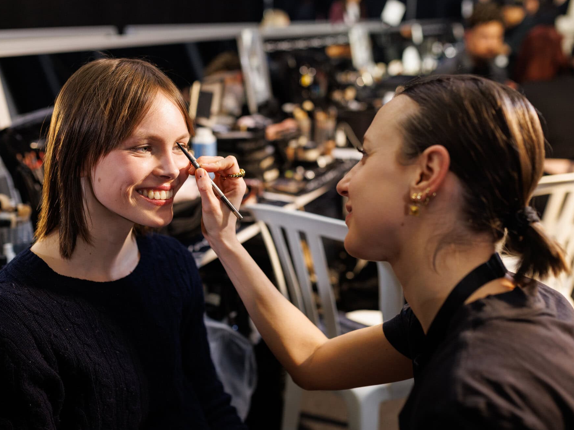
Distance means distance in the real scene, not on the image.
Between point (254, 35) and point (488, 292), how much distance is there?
2579 mm

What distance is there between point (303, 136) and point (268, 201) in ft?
2.36

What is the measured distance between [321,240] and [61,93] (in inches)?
32.6

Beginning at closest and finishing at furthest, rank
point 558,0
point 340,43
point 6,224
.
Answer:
point 6,224, point 340,43, point 558,0

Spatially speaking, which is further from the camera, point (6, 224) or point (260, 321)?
point (6, 224)

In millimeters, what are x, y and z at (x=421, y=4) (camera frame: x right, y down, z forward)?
(2181, -3422, 7945)

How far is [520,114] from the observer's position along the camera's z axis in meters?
0.74

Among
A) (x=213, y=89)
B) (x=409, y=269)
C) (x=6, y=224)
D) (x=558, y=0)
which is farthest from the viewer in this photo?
(x=558, y=0)

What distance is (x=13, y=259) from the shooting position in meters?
0.89

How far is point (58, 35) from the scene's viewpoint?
6.37ft

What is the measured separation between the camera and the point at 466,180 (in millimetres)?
726

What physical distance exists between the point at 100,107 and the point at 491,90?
0.64m

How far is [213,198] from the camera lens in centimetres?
100

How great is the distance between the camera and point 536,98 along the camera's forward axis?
2.84m

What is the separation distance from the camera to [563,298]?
2.66ft

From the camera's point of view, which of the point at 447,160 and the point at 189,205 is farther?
the point at 189,205

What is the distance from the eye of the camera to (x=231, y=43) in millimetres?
2914

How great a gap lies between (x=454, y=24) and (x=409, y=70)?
2.29 meters

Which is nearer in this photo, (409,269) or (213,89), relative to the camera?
(409,269)

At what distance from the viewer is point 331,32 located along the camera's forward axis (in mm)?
3920

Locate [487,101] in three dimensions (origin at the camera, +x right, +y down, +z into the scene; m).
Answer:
(0.30, -0.17, 0.74)

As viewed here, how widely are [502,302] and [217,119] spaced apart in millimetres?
2129

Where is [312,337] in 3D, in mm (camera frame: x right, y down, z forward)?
(54, 258, 1029)
